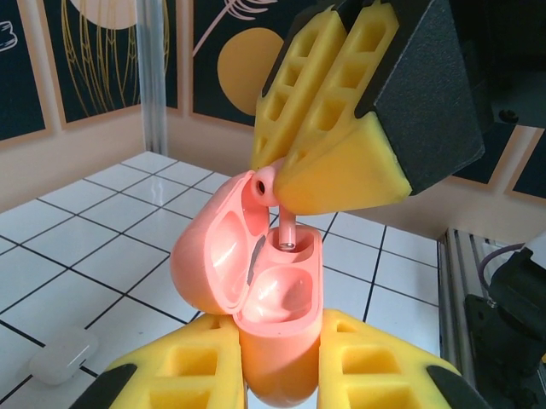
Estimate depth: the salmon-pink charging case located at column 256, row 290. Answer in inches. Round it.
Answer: Roughly 3 inches.
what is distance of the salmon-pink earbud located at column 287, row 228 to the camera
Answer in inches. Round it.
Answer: Roughly 4 inches.
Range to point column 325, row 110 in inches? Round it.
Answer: Roughly 4 inches.
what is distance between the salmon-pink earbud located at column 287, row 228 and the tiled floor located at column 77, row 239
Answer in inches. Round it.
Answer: Roughly 21 inches.
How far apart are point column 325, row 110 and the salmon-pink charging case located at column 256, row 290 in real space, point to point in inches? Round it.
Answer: Roughly 2 inches.
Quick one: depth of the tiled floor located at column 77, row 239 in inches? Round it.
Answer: Roughly 21 inches.
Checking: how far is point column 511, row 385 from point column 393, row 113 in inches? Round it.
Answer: Roughly 18 inches.
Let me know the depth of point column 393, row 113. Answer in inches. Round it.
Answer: Roughly 3 inches.
